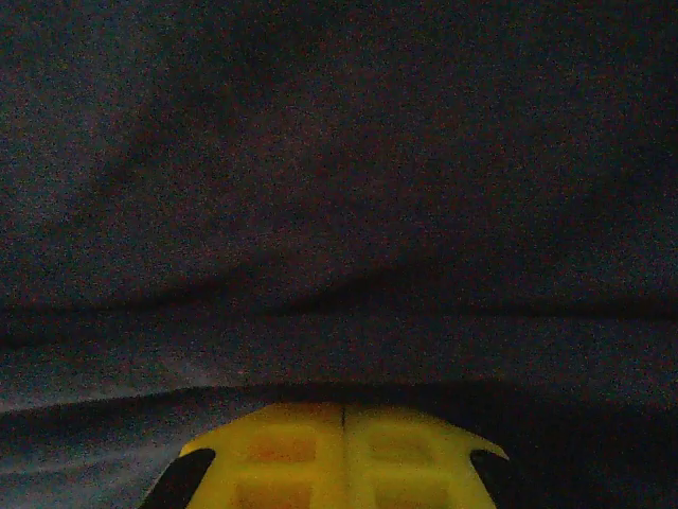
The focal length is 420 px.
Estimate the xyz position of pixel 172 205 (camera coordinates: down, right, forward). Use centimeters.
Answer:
(-0.9, -2.9, 7.2)

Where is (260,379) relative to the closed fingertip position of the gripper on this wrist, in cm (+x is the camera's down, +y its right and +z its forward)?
(-1.2, -1.5, -2.0)

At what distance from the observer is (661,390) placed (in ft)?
0.228

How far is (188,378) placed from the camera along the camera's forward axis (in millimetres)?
75

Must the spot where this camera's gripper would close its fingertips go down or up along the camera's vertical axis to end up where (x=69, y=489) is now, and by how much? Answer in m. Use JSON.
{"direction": "down", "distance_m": 0.021}

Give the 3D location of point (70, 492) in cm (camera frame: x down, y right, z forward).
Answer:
(5.5, -6.2, 9.6)

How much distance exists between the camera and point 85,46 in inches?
2.47

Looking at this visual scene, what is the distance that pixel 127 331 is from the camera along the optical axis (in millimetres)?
79

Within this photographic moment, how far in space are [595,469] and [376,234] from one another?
0.200 ft

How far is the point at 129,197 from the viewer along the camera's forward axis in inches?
2.85

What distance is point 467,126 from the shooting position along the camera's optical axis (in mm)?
63

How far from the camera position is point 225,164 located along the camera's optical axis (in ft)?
0.227

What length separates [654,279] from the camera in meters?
0.067

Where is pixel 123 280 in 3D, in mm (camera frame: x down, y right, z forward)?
(5, -40, 78)

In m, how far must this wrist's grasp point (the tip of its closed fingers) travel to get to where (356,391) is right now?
0.017

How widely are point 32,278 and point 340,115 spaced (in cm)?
6.7

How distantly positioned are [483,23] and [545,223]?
0.032 meters

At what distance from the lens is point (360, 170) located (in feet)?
0.223

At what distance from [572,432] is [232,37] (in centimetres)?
8.9

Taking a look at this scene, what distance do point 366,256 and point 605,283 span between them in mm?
40

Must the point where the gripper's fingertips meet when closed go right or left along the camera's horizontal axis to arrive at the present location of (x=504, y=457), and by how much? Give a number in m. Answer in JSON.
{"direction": "right", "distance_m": 0.024}
